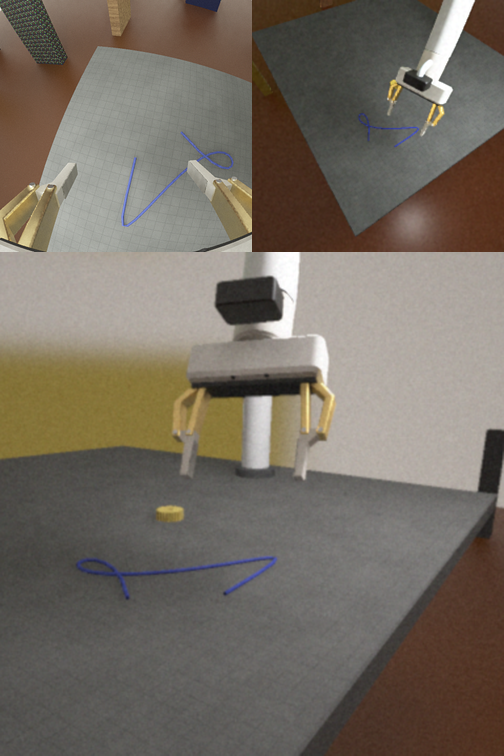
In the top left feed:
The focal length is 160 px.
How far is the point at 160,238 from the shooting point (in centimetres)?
20.0

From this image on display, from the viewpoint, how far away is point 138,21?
1.637 meters

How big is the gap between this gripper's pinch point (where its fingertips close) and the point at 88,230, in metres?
0.160

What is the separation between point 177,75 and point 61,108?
1.140 meters

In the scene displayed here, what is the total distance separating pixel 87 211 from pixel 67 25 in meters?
2.190

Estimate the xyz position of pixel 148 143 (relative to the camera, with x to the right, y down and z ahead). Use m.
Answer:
(0.037, 0.029, 0.257)

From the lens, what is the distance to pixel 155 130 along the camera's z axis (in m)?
0.264

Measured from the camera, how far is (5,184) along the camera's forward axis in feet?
3.358

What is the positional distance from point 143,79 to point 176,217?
25.6 centimetres

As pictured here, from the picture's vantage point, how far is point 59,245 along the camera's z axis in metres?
0.199

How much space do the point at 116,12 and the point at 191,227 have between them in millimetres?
1635

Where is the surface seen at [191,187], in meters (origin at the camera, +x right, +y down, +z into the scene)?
(0.106, 0.099, 0.227)

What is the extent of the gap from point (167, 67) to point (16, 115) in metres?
1.468

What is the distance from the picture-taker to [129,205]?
0.732 ft

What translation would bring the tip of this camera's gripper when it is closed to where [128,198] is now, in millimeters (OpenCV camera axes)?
(-3, 73, 88)

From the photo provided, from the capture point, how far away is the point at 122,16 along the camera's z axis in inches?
54.58

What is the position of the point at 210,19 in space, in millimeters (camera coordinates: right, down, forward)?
(1214, -1518, 1673)

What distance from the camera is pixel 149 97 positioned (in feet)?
0.943

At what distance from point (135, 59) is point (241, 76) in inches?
61.84

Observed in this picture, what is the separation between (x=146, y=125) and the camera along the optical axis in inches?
10.56
